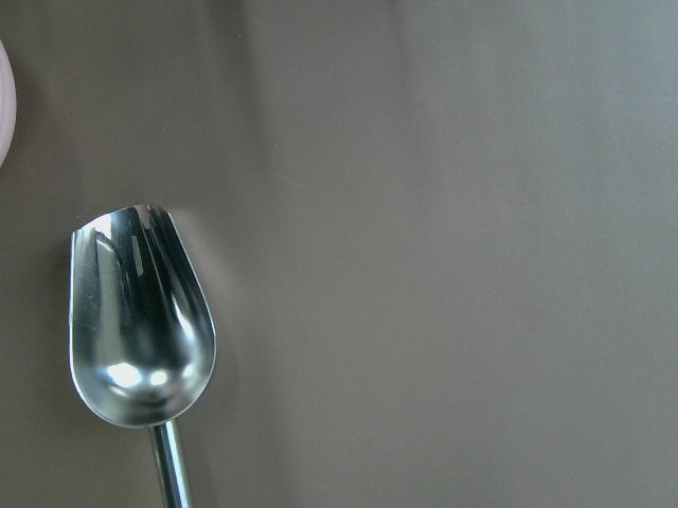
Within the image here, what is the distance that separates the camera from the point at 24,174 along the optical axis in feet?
1.14

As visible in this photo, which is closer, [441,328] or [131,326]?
[131,326]

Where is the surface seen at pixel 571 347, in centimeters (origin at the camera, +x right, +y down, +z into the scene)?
(16.8, 6.9, 35.5)

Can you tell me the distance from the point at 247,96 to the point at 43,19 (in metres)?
0.15

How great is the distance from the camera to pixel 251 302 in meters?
0.35

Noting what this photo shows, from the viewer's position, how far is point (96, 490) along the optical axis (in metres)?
0.36

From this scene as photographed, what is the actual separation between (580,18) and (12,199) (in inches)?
16.54

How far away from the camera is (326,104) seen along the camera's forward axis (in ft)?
1.13

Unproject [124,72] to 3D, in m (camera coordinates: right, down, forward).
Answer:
(-0.151, -0.126, 0.343)

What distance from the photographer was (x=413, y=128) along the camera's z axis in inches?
13.57

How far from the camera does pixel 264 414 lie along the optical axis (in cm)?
36.0

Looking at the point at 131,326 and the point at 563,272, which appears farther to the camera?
the point at 563,272

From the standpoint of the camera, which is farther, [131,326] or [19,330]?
[19,330]

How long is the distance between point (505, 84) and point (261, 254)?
8.26 inches

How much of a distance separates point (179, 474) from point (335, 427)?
0.11 m

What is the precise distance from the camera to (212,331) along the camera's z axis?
1.039ft

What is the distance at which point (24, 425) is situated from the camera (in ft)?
1.19

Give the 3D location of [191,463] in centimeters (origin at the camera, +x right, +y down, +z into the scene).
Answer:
(-11.1, 15.6, 36.3)

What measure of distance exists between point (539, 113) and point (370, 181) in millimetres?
128

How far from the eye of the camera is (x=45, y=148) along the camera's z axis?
13.67 inches

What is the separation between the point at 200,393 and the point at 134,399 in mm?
48
